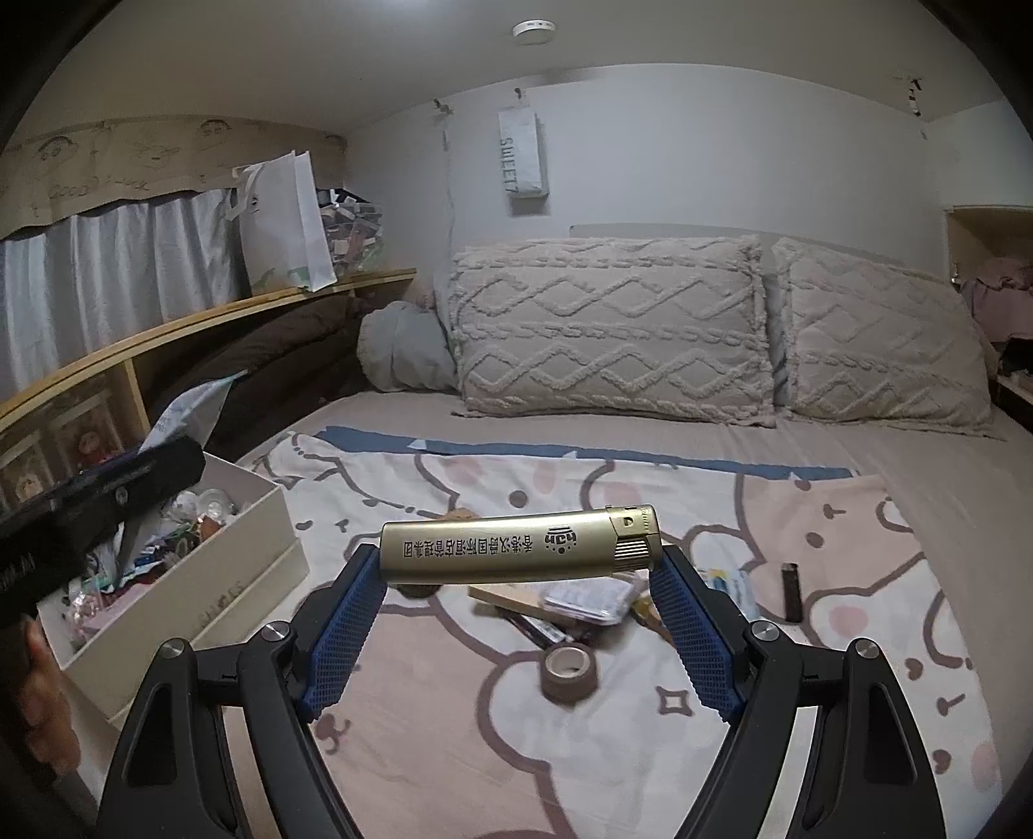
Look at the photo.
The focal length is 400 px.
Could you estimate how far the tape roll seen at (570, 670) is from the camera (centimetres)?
Roughly 24.4 centimetres from the viewpoint.
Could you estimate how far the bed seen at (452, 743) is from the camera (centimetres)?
Roughly 21.3 centimetres from the viewpoint.
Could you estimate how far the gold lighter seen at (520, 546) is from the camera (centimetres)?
Roughly 10.6 centimetres from the viewpoint.
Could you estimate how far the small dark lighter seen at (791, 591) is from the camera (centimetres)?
Roughly 29.5 centimetres from the viewpoint.
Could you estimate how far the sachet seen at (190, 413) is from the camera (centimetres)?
Roughly 10.8 centimetres from the viewpoint.
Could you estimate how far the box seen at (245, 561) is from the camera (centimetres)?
Roughly 30.5 centimetres from the viewpoint.
